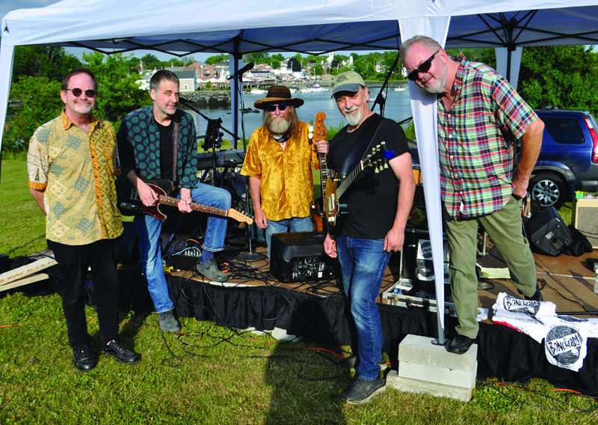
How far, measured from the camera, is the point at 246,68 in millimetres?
6391

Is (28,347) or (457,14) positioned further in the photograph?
(28,347)

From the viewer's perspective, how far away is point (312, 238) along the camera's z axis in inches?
168

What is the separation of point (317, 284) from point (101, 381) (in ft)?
5.98

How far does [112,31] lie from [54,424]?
2660 mm

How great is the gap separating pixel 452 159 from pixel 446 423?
1544mm

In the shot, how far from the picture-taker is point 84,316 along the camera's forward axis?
142 inches

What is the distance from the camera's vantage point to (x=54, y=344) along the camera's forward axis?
4.07m

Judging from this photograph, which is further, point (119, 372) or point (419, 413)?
point (119, 372)

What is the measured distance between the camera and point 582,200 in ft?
18.9

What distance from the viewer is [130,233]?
501 cm

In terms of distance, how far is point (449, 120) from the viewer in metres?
2.95

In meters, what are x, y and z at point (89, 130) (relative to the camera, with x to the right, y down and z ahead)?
(-1.44, -0.56, 3.44)

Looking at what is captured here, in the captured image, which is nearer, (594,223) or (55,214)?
(55,214)

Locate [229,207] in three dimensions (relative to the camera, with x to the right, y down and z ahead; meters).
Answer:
(-0.61, -0.04, 4.36)

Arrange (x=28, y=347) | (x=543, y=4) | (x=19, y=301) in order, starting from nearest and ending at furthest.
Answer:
(x=543, y=4) → (x=28, y=347) → (x=19, y=301)

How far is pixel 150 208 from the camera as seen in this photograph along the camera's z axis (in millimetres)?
4008

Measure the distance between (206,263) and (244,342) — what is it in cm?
82

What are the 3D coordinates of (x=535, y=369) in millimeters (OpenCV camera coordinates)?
(1553, 1028, 3295)

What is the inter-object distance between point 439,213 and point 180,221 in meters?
3.09

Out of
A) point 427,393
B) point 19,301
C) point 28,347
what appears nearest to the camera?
point 427,393

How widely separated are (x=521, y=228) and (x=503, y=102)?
861 millimetres

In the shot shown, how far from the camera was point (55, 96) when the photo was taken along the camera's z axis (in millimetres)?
22312
